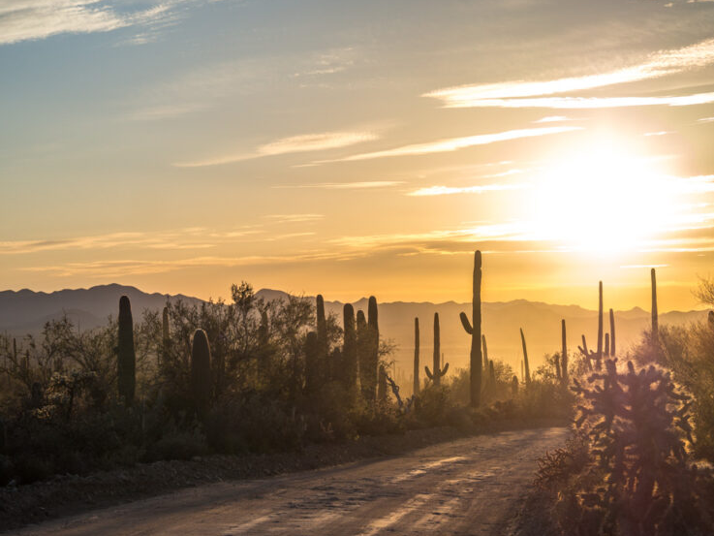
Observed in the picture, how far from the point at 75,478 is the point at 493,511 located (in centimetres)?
828

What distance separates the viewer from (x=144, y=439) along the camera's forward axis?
2029 cm

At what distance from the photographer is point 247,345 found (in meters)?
27.0

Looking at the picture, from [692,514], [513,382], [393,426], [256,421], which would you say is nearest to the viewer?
[692,514]

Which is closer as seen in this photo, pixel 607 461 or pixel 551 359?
pixel 607 461

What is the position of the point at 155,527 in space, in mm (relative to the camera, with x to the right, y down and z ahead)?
(-3112, 4012, 12863)

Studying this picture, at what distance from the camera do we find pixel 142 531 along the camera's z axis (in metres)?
12.6

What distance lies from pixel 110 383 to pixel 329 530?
1642 cm

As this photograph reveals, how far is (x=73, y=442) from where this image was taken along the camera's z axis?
62.0ft

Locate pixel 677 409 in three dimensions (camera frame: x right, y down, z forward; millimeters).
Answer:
(3896, 1720, 10069)

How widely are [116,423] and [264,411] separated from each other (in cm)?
472

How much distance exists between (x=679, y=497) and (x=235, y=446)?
14043mm

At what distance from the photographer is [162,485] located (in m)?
17.7

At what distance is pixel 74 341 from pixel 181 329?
18.4 ft

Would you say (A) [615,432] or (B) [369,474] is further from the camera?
(B) [369,474]

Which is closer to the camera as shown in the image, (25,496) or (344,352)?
(25,496)

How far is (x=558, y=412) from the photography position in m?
53.0

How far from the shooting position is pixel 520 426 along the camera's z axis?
1712 inches

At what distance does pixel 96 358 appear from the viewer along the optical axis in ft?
97.3

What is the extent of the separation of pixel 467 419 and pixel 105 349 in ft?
54.8

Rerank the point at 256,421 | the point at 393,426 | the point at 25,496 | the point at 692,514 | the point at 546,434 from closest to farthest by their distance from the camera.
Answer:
the point at 692,514
the point at 25,496
the point at 256,421
the point at 393,426
the point at 546,434

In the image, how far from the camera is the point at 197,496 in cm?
1637

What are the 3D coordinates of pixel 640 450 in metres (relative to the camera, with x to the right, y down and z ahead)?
(3.38, 2.17, 9.87)
